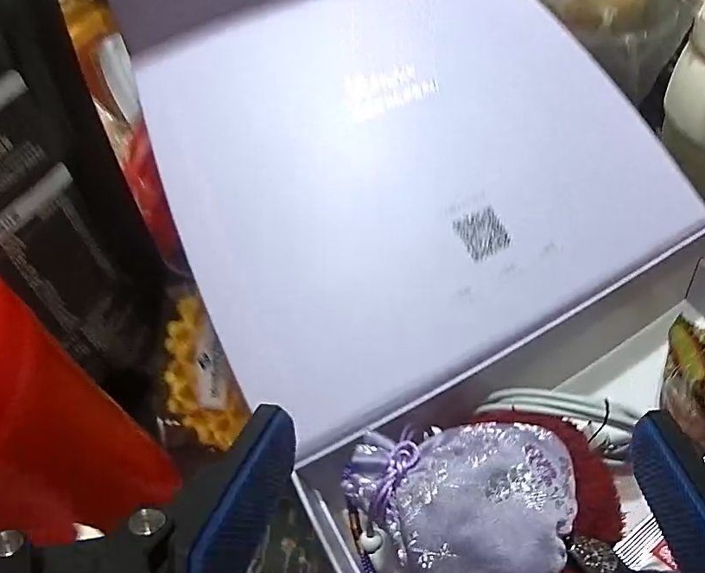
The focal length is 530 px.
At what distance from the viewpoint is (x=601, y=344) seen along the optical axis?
0.226 m

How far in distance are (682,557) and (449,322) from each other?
13.3 cm

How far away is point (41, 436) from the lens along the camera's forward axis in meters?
0.150

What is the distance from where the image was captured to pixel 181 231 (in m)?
0.215

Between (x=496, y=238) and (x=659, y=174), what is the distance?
0.307 ft

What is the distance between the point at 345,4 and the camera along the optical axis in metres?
0.257

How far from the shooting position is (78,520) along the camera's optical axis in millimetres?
162

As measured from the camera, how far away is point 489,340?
196mm

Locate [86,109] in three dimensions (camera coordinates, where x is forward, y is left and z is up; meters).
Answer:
(0.212, 0.125, 0.077)

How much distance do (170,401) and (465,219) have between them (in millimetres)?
169

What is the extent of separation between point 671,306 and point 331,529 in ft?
0.663

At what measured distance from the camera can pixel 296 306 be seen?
0.203 m

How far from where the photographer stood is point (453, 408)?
0.200m

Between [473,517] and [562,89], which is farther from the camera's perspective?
[562,89]

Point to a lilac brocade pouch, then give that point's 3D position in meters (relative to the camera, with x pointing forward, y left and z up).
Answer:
[496, 516], at (0.140, -0.039, -0.067)

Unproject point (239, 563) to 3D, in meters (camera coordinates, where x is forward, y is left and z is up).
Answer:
(0.083, 0.022, -0.048)

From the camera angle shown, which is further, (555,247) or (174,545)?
(555,247)
